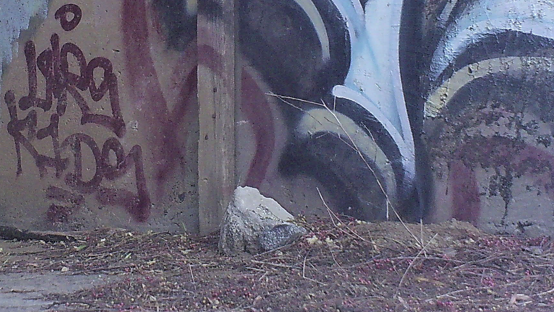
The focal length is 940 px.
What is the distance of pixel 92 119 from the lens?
18.8 ft

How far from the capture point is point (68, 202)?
5.79 meters

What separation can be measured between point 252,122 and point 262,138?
0.36ft

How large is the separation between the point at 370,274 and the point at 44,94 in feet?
7.65

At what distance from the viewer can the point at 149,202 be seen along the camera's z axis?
18.7 ft

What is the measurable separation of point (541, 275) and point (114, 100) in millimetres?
2588

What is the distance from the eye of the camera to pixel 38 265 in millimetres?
5287

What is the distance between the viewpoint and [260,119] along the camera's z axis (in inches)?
220

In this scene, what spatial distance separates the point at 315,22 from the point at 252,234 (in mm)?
1272

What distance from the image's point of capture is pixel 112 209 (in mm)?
5744

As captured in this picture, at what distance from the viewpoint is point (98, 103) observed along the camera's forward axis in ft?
18.7

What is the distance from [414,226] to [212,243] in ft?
3.72

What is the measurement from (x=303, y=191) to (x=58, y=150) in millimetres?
1528

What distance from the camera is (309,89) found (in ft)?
18.1

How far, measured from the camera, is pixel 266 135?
560 centimetres

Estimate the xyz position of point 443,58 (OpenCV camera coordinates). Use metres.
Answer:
(0.92, -0.55, 5.34)

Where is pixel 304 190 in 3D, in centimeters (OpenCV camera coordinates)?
(16, 20, 557)

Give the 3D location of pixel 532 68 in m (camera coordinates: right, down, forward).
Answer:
(1.38, -0.48, 5.26)
